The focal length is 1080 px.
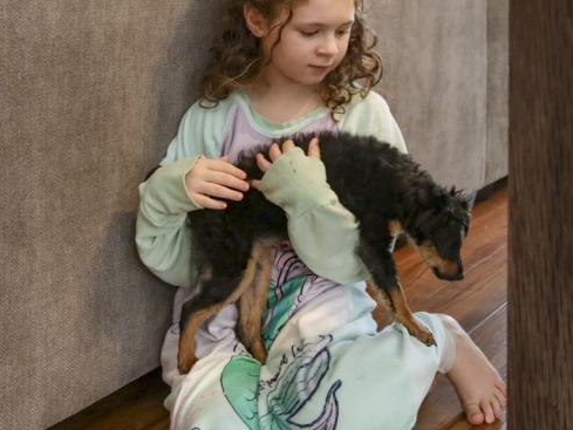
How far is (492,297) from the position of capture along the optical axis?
6.52 feet

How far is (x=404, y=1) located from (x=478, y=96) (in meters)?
0.48

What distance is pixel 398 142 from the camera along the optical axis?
1580 mm

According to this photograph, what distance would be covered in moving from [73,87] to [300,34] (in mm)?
313

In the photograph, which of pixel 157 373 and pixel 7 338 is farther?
pixel 157 373

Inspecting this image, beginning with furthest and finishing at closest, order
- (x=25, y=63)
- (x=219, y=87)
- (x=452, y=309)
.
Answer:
(x=452, y=309), (x=219, y=87), (x=25, y=63)

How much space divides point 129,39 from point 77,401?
0.47 m

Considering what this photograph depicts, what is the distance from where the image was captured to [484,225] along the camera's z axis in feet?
8.25

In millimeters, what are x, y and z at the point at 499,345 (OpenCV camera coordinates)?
(348, 213, 1742)

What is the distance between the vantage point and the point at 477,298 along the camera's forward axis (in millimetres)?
1980

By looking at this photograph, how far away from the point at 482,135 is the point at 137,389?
1.26 m

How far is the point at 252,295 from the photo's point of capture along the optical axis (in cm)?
149

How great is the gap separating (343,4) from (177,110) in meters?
0.27

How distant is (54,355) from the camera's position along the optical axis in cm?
136

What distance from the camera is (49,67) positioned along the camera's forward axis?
1.29 m

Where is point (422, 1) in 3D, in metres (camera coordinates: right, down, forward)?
(0.28, -0.44, 2.20)

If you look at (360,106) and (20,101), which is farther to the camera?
(360,106)

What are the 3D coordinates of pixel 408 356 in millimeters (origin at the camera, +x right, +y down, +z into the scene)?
(159, 185, 1404)

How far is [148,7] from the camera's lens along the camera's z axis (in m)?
1.43

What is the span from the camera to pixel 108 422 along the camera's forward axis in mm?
1519

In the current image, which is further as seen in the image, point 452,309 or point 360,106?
point 452,309

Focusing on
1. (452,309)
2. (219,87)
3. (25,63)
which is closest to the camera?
(25,63)

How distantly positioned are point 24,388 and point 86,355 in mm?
110
